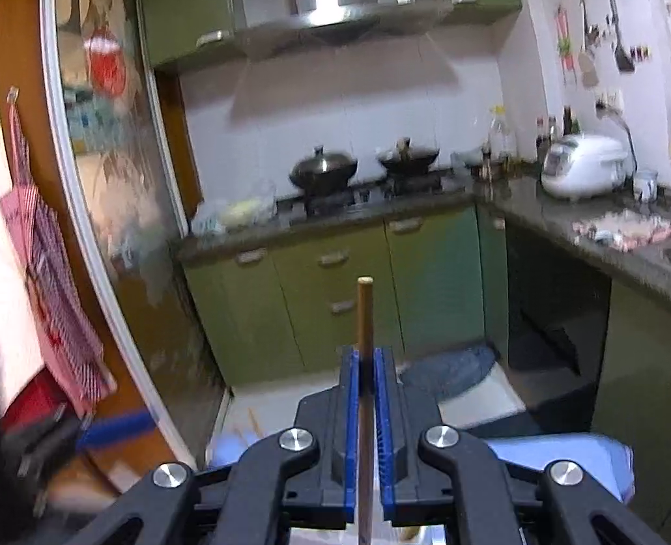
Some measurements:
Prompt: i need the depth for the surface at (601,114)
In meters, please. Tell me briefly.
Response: Maybe 1.28 meters.

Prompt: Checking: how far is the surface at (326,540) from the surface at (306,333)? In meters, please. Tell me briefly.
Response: That's roughly 1.52 meters.

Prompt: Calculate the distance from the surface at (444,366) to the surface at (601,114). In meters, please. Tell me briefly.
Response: My estimate is 1.35 meters.

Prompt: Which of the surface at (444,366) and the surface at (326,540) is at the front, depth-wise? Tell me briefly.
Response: The nearer one is the surface at (326,540).

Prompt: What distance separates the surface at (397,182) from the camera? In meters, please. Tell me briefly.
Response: Somewhere near 1.78 meters.

